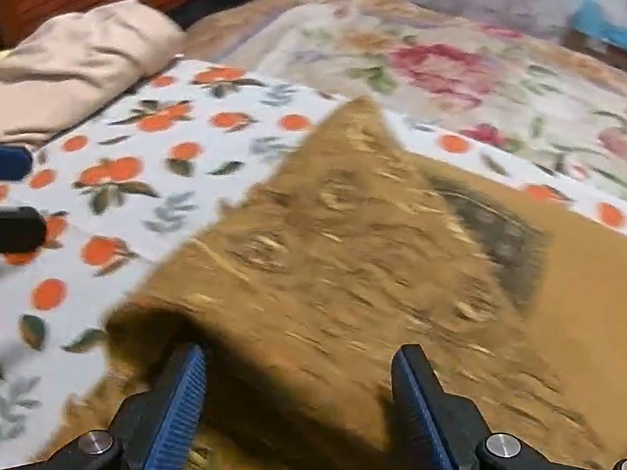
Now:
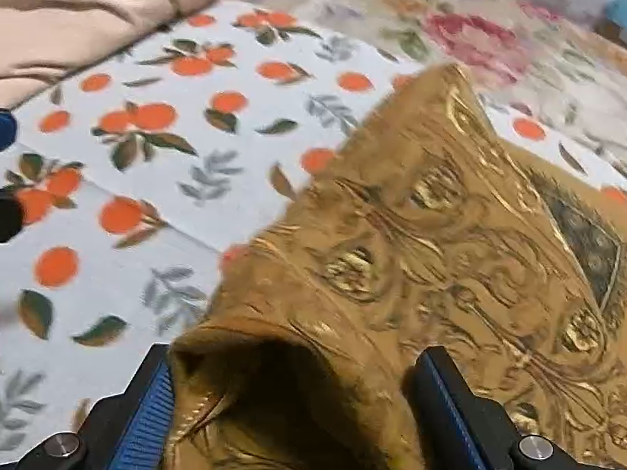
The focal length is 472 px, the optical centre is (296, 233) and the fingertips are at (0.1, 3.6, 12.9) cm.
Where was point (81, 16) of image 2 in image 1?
[58, 86]
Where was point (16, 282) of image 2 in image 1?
[16, 309]
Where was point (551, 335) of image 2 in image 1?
[448, 309]
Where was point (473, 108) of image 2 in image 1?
[378, 130]
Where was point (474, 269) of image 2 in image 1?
[372, 256]
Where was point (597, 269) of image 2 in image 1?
[507, 256]
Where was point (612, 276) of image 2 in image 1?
[524, 260]
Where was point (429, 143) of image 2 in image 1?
[334, 160]
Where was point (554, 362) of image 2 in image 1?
[450, 330]
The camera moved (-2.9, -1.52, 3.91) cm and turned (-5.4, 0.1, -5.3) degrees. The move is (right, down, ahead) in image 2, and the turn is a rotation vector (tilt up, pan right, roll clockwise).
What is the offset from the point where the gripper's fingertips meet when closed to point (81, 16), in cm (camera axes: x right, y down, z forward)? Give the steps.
In image 1: (58, 86)
Lens distortion: too large to triangulate
Depth ≈ 26.5 cm
Right of the camera ≈ -14.2 cm
Down from the camera ≈ -14.4 cm
From the fingertips = (right, down, depth) - fingertips = (-14.2, -14.4, 26.5) - (0.1, 3.6, 12.9) = (-14.3, -18.0, 13.6) cm
Between the fingers? no
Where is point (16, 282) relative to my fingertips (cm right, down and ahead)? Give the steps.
In image 1: (16, 309)
Lens distortion: noticeable, but triangulation still works here
With the camera's turn undone = (16, 309) rotated by (5.4, -0.1, 5.3) degrees = (13, 238)
Disparity in y = 238 - 282 = -44 px
Pixels from centre = 238 - 233 = 5 px
Depth = (focal length * move down - pixels from centre * move ahead) / disparity = (472 * (-1.52) - 5 * 3.91) / (-44) = (-717.44 - 19.55) / (-44) = -736.99 / (-44) = 16.7 cm
Right of the camera ≈ -11.4 cm
Down from the camera ≈ 2.0 cm
From the fingertips = (right, down, depth) - fingertips = (-11.4, 2.0, 16.7) - (0.1, 3.6, 12.9) = (-11.5, -1.6, 3.8) cm
Between the fingers? no
